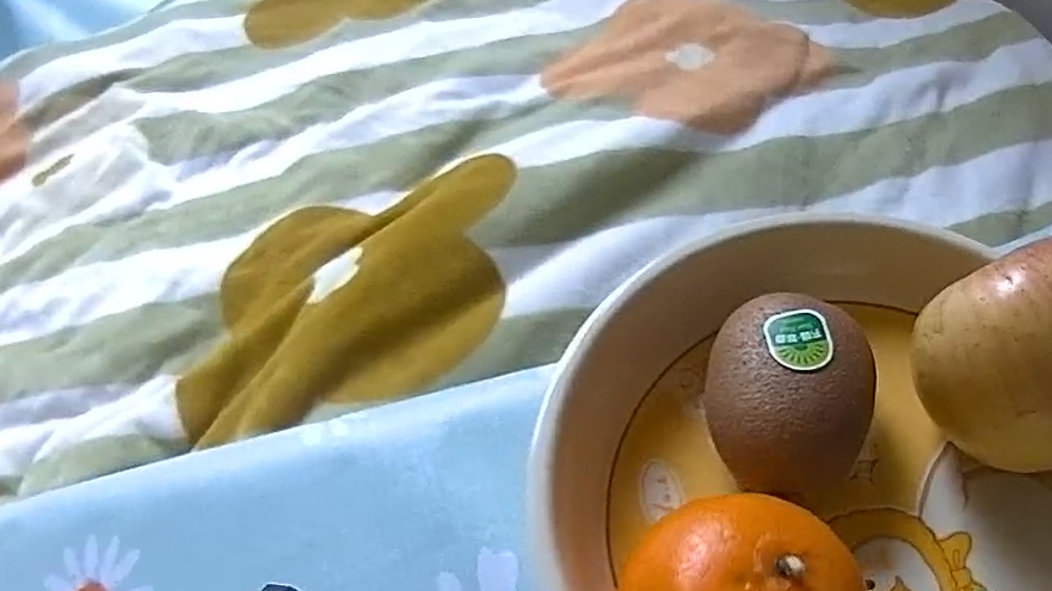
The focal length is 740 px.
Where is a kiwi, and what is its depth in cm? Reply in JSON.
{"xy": [789, 395], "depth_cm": 19.0}
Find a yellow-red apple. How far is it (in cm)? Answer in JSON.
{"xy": [1028, 365], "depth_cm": 16.8}
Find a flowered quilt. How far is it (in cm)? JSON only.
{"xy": [401, 133], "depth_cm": 61.3}
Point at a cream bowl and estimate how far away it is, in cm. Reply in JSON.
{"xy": [568, 395], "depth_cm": 19.6}
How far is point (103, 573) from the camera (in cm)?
19.4
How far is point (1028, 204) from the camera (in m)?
0.553
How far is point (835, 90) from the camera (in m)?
0.652
